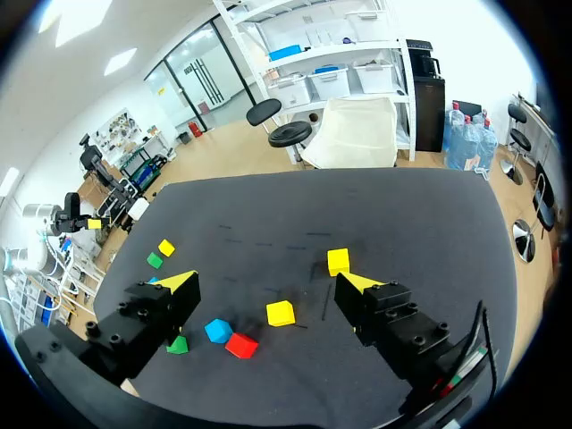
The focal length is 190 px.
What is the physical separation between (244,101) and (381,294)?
13.537 ft

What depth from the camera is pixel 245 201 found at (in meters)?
0.468

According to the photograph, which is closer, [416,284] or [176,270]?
[416,284]

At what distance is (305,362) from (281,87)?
1.489 metres

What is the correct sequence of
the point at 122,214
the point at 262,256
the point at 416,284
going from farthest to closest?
the point at 122,214 → the point at 262,256 → the point at 416,284

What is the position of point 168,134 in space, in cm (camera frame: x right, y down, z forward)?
(-282.6, -197.8, 423.4)

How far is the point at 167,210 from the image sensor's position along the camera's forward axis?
2.005 feet

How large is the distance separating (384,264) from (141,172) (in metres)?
4.428

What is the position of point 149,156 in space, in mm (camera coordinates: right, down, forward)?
(-2951, -1221, 3680)

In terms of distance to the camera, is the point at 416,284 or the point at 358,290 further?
the point at 416,284

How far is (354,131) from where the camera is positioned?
1049 mm

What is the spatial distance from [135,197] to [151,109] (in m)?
2.505

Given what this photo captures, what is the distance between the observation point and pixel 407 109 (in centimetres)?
100.1

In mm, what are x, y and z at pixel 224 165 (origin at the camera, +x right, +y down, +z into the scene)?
(-664, -574, 2465)

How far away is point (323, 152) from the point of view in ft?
3.620

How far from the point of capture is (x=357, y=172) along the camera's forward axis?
0.390 meters

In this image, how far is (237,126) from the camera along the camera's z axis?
11.611ft

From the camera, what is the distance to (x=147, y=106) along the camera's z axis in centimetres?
354.3

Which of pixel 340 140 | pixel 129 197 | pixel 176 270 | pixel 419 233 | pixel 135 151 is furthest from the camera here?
pixel 135 151

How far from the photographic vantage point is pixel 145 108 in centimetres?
351.4

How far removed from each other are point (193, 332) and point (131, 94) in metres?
5.377

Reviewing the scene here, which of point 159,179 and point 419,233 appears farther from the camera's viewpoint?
point 159,179

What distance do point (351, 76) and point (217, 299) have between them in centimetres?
172.1
